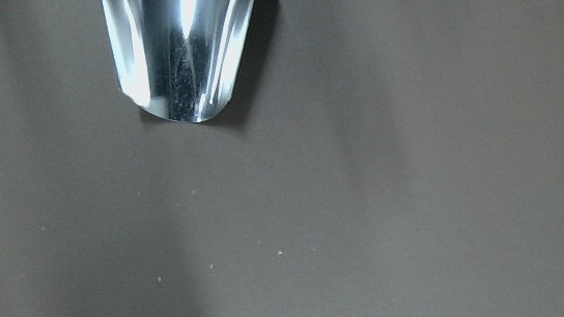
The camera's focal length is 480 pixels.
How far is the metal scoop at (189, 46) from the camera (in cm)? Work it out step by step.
Actual size: about 7.9 cm
Opposite edges: (111, 46), (243, 46)
Apparent size = 243 - 111 = 132 px
Depth = focal length * actual size / apparent size = 480 * 7.9 / 132 = 28.7 cm
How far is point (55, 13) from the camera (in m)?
0.311
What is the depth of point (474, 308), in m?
0.323
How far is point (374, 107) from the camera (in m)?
0.317
